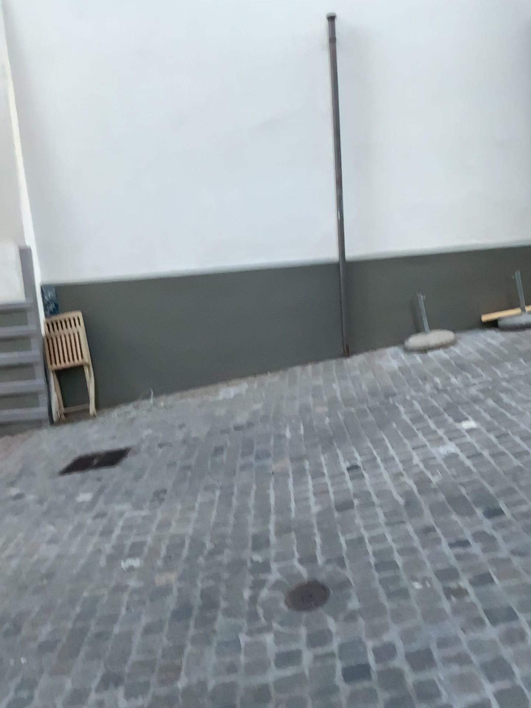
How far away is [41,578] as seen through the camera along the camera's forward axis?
116 inches

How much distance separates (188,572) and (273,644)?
0.70 meters

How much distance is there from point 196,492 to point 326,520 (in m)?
0.98

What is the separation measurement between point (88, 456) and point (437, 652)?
3.49m

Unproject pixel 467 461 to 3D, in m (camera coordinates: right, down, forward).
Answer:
(1.07, 0.61, 3.09)

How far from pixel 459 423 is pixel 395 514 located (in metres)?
1.09

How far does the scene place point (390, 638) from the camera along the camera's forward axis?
2008 millimetres

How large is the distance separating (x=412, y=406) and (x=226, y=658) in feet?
8.06

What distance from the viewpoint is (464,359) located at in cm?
491

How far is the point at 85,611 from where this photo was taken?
2566mm

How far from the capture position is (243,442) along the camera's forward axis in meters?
4.26

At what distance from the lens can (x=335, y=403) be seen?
463 centimetres

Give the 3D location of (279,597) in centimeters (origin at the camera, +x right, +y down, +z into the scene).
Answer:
(6, 101, 236)

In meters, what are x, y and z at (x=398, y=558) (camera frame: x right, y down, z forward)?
(0.55, 0.88, 2.43)

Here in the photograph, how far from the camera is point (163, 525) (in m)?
3.21

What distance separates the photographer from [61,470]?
455 cm

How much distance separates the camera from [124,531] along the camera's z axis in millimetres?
3254

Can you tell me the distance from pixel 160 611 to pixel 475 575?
127 centimetres
